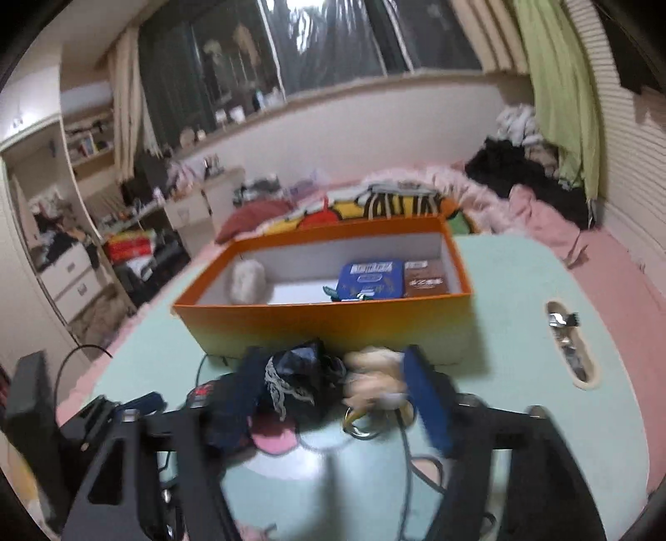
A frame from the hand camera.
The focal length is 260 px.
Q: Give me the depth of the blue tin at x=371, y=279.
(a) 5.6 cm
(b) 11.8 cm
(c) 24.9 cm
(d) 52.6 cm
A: (c) 24.9 cm
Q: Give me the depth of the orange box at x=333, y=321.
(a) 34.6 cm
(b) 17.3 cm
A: (b) 17.3 cm
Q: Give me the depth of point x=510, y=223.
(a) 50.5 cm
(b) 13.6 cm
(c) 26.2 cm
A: (a) 50.5 cm
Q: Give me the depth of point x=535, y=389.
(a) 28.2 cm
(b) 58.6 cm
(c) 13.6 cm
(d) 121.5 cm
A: (c) 13.6 cm
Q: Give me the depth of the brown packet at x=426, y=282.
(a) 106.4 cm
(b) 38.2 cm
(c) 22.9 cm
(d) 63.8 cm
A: (c) 22.9 cm
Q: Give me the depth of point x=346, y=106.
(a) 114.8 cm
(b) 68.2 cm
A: (a) 114.8 cm
